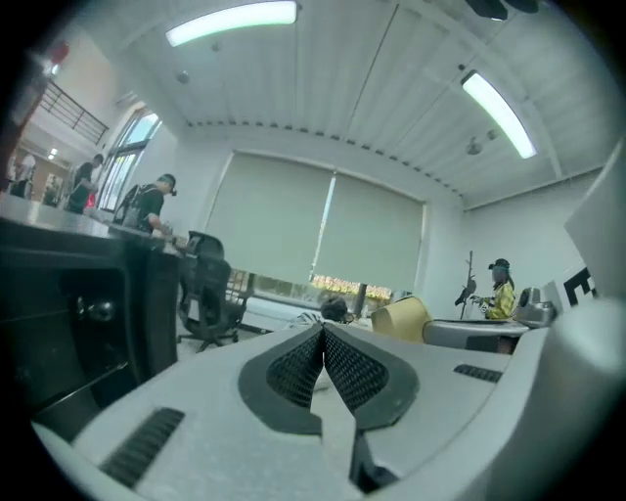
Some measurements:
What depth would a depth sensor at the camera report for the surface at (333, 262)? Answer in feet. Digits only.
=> 6.9
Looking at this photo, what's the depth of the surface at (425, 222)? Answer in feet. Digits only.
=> 7.2
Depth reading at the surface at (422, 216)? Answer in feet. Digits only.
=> 7.5
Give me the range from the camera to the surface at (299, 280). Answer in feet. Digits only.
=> 6.7
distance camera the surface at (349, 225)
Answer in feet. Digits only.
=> 7.0
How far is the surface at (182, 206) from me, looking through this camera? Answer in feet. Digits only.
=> 5.7
